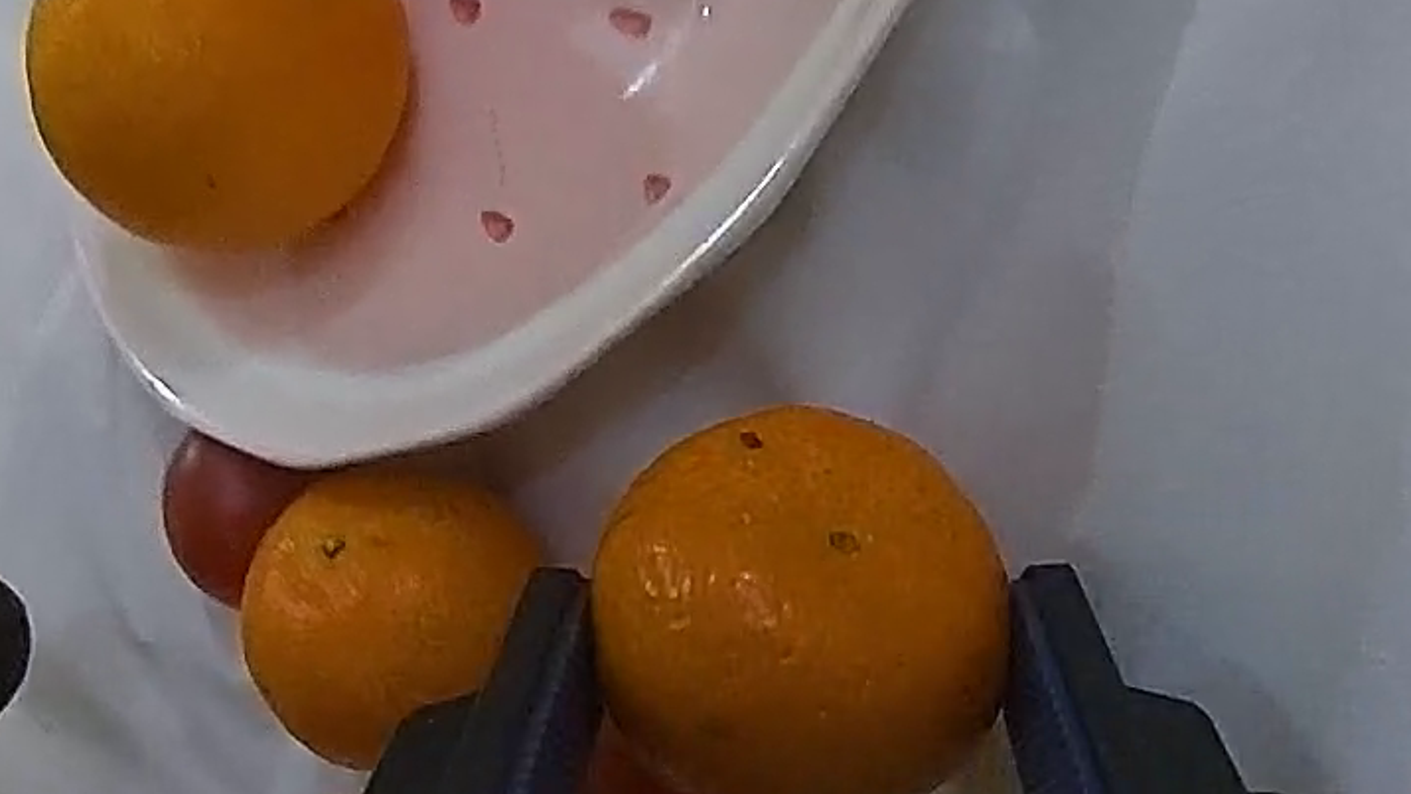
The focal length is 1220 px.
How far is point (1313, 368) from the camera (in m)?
0.117
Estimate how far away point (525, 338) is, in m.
0.147
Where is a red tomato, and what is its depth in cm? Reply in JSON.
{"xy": [220, 498], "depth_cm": 17.1}
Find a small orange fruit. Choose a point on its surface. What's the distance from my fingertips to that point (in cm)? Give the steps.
Where the fingertips would meet: pixel (815, 629), depth ≈ 12.9 cm
Small orange fruit: pixel (790, 587), depth ≈ 10.8 cm
Ahead = object depth - fingertip depth = 10.8 - 12.9 = -2.1 cm
Right of the fingertips ≈ -0.2 cm
Down from the fingertips ≈ -1.0 cm
Total distance = √(ahead² + right² + down²) = √((-2.1)² + (-0.2)² + (-1.0)²) = 2.3 cm
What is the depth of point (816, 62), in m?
0.133
